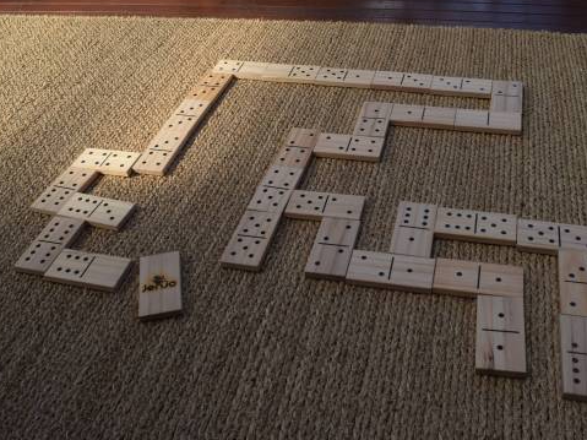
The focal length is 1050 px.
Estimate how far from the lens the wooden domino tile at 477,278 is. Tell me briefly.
1.71 m, roughly.

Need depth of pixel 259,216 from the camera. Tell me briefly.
Roughly 1.87 m from the viewpoint.

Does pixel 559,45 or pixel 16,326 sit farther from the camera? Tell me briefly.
Pixel 559,45, I'd say.

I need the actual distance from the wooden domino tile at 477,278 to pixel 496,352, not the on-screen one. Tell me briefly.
0.15 m

